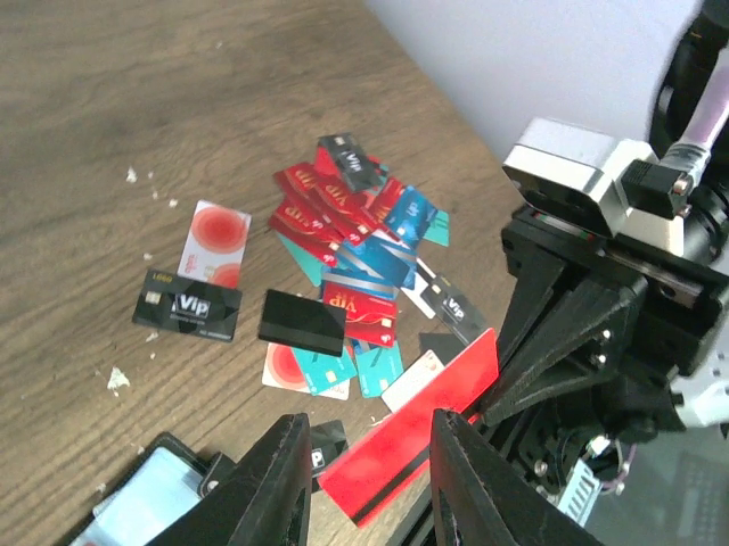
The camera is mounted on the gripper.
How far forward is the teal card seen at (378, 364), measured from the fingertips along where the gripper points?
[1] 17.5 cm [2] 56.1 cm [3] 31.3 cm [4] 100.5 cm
3

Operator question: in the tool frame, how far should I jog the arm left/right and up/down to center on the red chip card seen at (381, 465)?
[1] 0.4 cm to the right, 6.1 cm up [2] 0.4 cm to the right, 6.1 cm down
2

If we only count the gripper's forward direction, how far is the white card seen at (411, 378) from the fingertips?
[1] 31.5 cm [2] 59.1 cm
1

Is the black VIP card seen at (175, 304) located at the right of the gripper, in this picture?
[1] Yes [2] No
2

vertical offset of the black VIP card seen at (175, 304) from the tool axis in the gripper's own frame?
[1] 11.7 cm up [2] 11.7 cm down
2

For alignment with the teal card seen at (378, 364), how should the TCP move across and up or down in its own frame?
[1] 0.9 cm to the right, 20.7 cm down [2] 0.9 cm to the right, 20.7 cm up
1

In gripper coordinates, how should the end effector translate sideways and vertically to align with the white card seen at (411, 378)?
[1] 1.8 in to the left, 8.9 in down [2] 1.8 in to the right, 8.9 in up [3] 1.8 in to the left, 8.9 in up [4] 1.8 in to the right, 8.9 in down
4

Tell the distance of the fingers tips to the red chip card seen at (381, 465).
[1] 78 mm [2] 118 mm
1

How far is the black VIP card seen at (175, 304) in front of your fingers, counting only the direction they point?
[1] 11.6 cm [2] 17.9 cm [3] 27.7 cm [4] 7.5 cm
3

